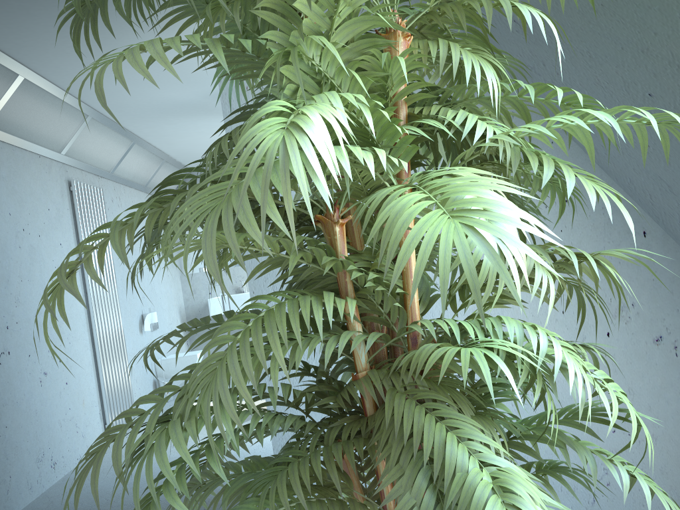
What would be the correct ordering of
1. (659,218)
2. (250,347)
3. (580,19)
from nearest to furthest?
(250,347), (580,19), (659,218)

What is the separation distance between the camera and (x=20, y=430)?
2.05 m

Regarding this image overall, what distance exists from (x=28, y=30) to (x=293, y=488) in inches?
77.1

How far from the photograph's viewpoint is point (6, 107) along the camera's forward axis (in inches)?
80.9

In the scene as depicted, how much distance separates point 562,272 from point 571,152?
1.24m

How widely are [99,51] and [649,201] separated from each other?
195 centimetres

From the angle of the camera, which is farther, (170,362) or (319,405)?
(170,362)

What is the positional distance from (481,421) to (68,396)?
5.52 ft

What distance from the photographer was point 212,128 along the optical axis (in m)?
2.06

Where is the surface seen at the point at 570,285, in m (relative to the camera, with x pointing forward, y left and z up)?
(1.09, -0.43, -0.06)

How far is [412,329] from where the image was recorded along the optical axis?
918 mm

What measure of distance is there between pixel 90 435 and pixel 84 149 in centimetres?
99

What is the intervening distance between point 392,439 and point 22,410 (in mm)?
1726

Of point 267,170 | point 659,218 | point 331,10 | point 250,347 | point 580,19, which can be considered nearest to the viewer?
point 267,170

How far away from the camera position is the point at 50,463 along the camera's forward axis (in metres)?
2.04

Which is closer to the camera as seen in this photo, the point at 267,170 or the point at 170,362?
the point at 267,170

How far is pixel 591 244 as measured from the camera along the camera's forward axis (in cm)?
205

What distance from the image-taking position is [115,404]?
2047mm

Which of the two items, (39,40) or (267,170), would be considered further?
(39,40)

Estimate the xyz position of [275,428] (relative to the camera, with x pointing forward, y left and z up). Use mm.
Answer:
(894, 98, -264)

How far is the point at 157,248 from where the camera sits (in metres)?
1.16

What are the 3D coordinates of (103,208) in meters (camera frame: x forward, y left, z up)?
(2.05, 0.82, 0.16)

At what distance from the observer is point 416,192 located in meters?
0.63
